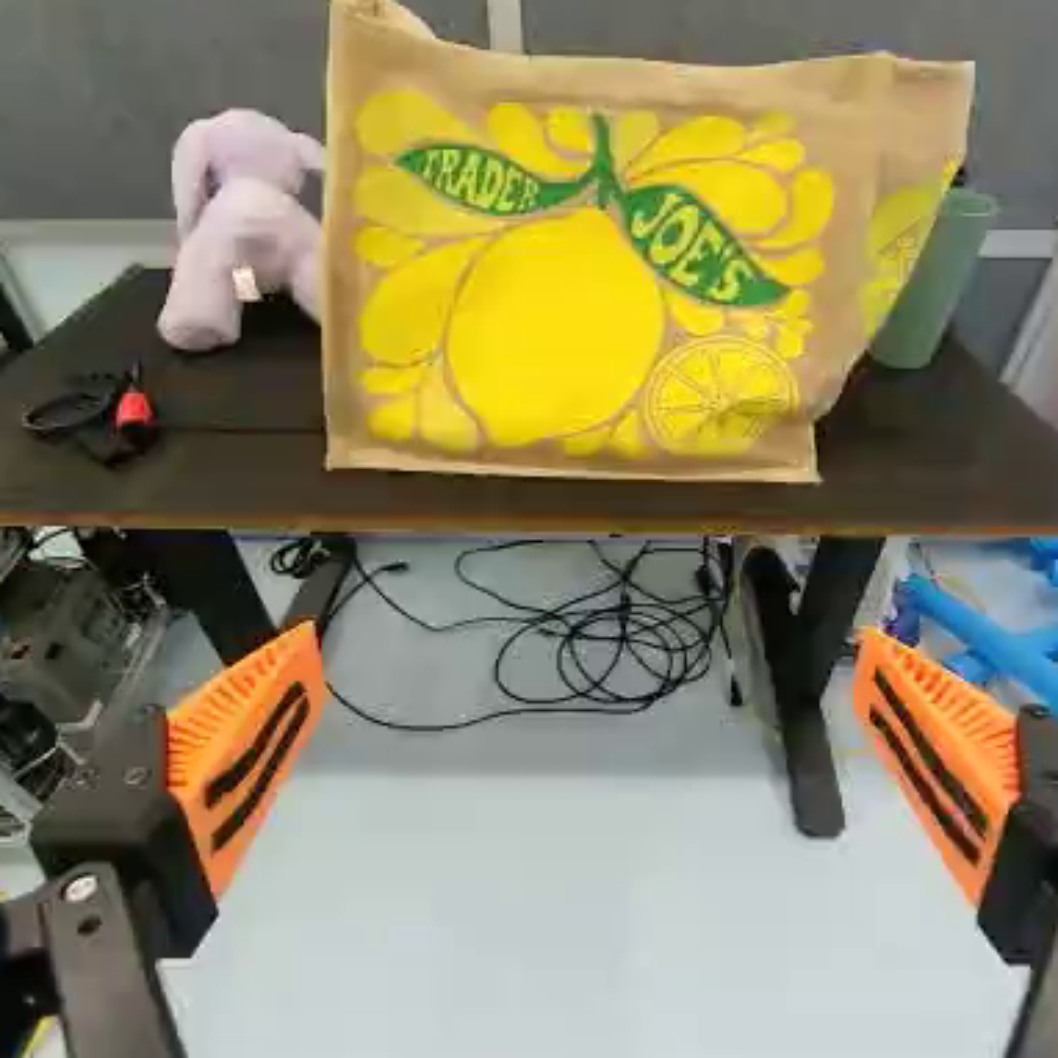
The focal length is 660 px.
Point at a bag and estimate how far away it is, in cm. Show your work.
Pixel: (566, 306)
Edges: (323, 230), (921, 252)
Span in the image = √((921 − 323)² + (252 − 230)²) = 598 px
Real span ≈ 45.1 cm
Distance = focal length × real span / span in the image = 660 × 45.1 / 598 = 49.8 cm
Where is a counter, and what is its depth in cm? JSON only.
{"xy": [956, 466], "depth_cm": 61.4}
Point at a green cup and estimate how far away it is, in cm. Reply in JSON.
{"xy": [940, 278], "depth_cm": 66.5}
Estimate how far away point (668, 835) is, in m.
0.989
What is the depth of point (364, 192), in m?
0.488
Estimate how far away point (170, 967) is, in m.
0.839
